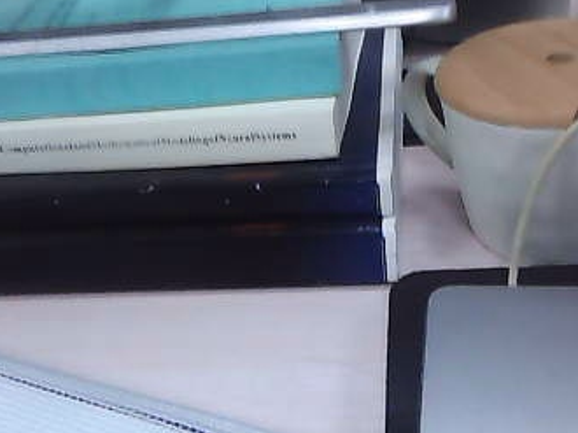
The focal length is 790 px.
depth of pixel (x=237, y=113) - 14 in
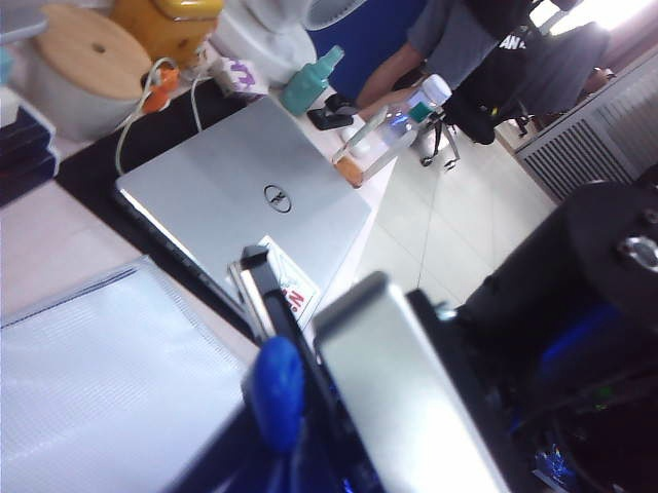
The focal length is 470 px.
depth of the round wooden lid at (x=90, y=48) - 16 in
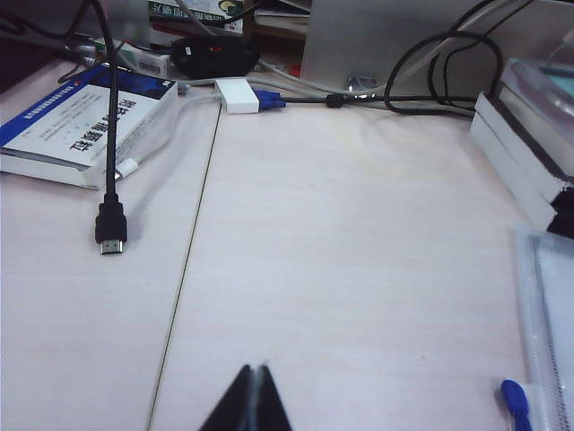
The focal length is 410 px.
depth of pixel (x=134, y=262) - 11 in
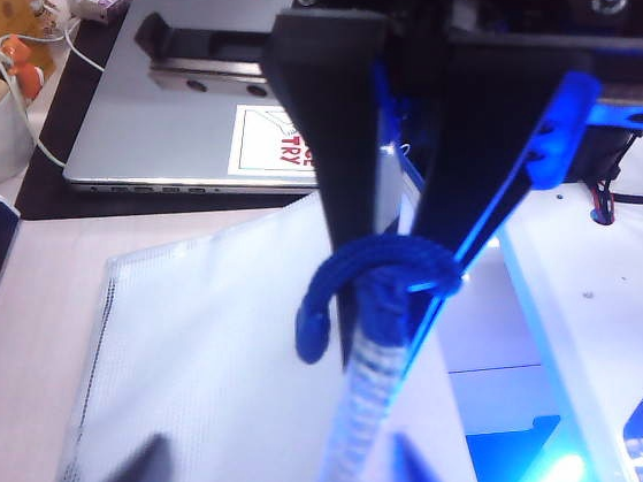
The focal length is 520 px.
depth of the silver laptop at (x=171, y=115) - 19 in
